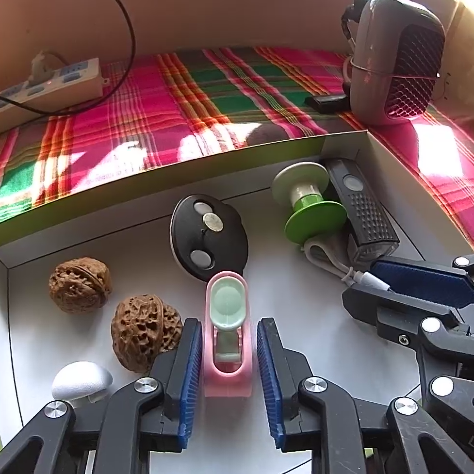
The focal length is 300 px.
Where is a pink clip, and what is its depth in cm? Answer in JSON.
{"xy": [226, 371], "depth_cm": 10.4}
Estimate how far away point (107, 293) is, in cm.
12.5
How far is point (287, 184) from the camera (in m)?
0.151
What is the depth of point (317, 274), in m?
0.149
